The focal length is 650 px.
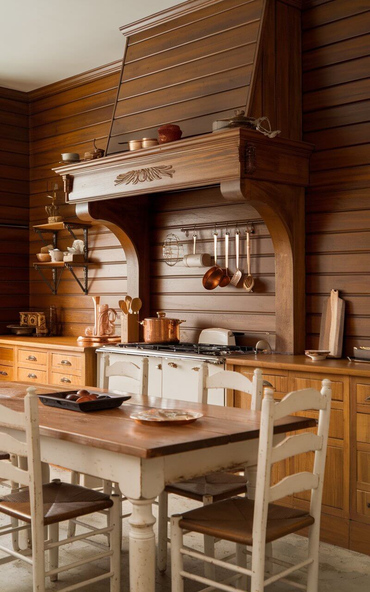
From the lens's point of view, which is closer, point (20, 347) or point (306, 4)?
point (306, 4)

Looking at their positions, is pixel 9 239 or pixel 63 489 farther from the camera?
pixel 9 239

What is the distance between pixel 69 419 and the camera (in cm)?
237

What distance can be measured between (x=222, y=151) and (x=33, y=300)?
3.05 m

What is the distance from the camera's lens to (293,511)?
7.35ft

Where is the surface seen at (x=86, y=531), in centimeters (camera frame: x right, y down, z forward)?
(-51, 122, 338)

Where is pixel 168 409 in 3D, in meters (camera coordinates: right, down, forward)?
(-0.07, 0.44, 2.55)

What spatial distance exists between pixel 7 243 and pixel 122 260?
133 centimetres

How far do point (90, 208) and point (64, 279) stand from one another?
53.3 inches

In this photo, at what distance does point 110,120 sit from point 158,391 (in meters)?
2.35

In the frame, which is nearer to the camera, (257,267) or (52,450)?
(52,450)

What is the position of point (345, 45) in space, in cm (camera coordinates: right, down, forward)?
(90, -140, 366)

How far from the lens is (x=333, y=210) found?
12.2ft

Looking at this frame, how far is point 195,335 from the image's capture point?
4512 millimetres

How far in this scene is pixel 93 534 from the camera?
7.76 ft

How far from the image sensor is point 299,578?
2768 millimetres

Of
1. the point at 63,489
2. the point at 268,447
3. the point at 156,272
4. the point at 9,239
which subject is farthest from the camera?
the point at 9,239

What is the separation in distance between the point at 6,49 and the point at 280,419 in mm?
3825

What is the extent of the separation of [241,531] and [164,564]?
0.92 m

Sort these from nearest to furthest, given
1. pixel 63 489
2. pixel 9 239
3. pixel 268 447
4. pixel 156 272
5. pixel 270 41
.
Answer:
pixel 268 447, pixel 63 489, pixel 270 41, pixel 156 272, pixel 9 239

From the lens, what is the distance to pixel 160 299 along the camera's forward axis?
4797 mm

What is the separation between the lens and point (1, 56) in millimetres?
5066

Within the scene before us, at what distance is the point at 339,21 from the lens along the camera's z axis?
3.69 meters
